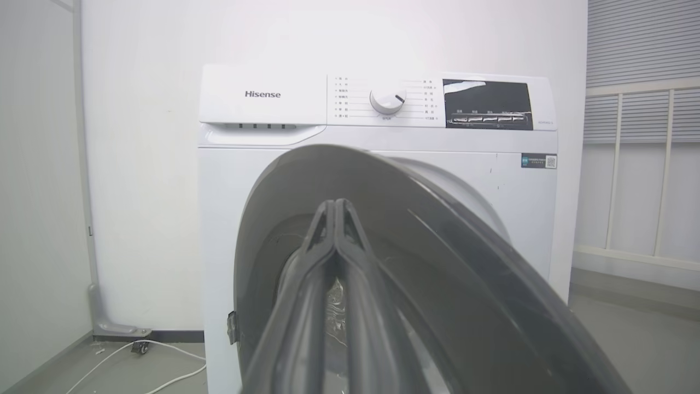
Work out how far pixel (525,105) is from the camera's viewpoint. Around 17.7 in
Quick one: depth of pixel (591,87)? Around 61.8 in
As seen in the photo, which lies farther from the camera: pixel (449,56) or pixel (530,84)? Pixel (449,56)
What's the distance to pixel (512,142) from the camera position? Around 17.6 in
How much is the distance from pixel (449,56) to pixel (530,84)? Around 25.3 in
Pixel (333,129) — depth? Around 16.9 in
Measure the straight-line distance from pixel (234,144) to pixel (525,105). Around 19.3 in
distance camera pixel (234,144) Around 16.5 in
